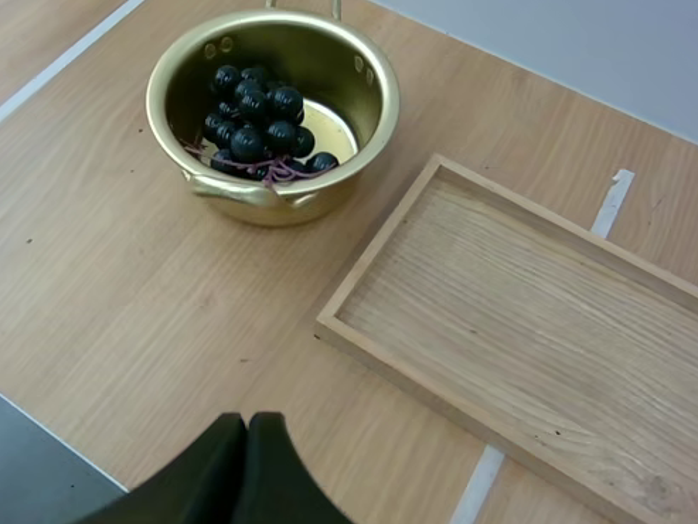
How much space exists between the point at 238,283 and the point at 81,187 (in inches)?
5.74

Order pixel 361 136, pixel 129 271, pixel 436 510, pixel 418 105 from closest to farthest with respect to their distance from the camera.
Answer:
pixel 436 510 < pixel 129 271 < pixel 361 136 < pixel 418 105

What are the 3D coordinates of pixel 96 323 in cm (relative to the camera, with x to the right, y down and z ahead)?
(-16.5, 4.0, 34.8)

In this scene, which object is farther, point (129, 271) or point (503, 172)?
point (503, 172)

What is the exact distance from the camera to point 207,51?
0.393 m

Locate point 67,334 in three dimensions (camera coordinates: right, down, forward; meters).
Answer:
(-0.183, 0.047, 0.343)

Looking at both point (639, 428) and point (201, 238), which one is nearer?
point (639, 428)

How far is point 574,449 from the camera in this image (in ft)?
1.072

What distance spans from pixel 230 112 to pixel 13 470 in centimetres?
76.9

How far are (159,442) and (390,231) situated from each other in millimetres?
198

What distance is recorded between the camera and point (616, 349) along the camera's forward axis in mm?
361

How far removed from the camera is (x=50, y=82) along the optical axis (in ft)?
1.470

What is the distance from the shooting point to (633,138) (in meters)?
0.462

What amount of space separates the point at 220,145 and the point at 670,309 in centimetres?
31.8

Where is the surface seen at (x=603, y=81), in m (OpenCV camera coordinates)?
(0.209, -0.148, 0.469)

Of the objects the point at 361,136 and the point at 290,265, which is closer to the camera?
the point at 290,265

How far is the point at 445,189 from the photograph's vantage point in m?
0.411

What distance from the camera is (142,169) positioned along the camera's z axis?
1.351 feet

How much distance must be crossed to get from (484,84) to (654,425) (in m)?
0.296

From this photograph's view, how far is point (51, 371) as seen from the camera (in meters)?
0.330

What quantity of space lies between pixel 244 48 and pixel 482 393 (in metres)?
0.296

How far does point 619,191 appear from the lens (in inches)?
17.09

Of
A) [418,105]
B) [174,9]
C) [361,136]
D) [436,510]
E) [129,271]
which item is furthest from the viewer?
[174,9]
